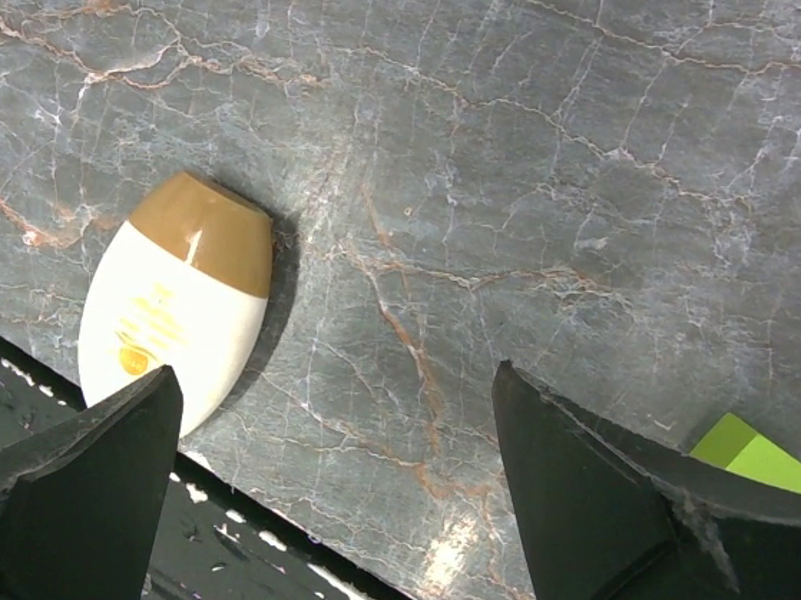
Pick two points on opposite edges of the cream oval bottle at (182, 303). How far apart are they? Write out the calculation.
Real size: about 6.1 cm
Opposite edges: (93, 275), (260, 328)
Apparent size = sqrt((260 - 93)^2 + (328 - 275)^2) = 175 px
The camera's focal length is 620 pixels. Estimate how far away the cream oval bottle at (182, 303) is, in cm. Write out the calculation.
Depth = focal length * real size / apparent size = 620 * 6.1 / 175 = 21.6 cm
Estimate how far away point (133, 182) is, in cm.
22.8
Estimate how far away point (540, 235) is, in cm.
19.3
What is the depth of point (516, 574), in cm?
20.5
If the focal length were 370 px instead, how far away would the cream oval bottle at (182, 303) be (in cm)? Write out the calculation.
Depth = focal length * real size / apparent size = 370 * 6.1 / 175 = 12.9 cm
